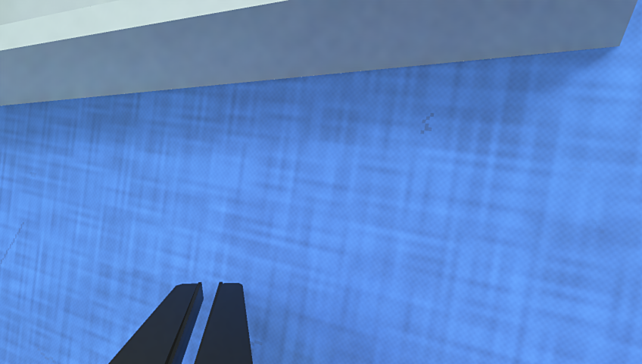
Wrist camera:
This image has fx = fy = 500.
Q: Report the depth value at the point at (469, 111). I need it in inches. Format: JSON
A: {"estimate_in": 3.7}
Q: Report the depth value at the point at (294, 222). I need it in inches. Format: JSON
A: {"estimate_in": 4.4}
Q: Report the depth value at the point at (90, 363). I need it in inches. Format: JSON
A: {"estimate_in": 5.5}
Q: Report the depth value at the point at (223, 254). I need it in inches. Format: JSON
A: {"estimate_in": 4.7}
Q: Report the depth value at the point at (120, 61). I need it in inches. Format: JSON
A: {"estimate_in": 3.9}
